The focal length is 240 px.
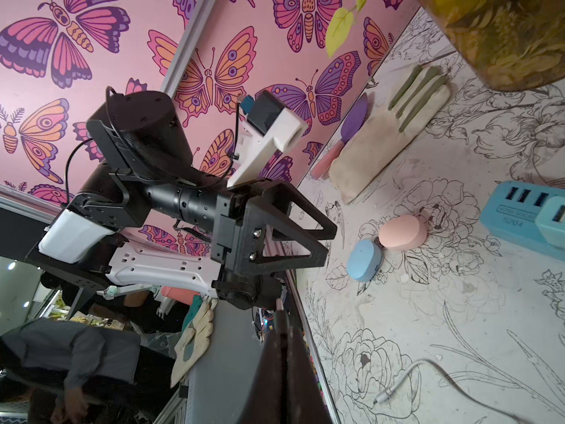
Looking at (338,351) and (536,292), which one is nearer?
(536,292)

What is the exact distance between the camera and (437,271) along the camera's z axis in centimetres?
28.8

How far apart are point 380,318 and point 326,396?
0.433ft

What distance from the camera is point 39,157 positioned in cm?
59.2

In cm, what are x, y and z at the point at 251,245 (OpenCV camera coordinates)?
(-2.7, 2.6, 20.4)

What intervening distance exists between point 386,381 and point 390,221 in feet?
0.612

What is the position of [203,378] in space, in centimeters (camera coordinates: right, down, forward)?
(-22.4, 43.5, 67.8)

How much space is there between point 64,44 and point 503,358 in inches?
33.85

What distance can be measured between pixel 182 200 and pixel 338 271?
0.289 meters

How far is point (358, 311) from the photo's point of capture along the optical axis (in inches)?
14.00

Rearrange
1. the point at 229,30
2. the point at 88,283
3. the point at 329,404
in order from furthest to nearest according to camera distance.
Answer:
the point at 229,30 > the point at 88,283 > the point at 329,404

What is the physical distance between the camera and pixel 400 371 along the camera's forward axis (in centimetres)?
27.9

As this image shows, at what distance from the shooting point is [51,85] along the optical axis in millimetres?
533

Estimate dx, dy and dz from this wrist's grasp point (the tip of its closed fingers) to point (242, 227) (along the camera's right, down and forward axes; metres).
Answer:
(-0.034, -0.038, 0.102)

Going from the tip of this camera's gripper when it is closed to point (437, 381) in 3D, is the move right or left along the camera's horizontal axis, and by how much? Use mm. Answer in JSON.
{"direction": "right", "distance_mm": 159}

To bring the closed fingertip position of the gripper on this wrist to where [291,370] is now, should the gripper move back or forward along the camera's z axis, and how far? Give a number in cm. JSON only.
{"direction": "back", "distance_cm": 2.2}

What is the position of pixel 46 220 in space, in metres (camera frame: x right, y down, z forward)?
(-0.649, 0.021, 0.655)

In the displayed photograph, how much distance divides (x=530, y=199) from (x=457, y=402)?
19.0 centimetres

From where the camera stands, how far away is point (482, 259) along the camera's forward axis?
0.839ft

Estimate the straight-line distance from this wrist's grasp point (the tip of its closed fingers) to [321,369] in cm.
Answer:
33.1

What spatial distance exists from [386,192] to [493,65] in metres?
0.193

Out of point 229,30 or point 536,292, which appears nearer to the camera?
point 536,292

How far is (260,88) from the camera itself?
61.7cm

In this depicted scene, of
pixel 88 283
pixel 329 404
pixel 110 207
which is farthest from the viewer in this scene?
pixel 88 283

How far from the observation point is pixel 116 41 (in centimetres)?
51.8

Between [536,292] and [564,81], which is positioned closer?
[536,292]

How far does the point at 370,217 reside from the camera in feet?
1.335
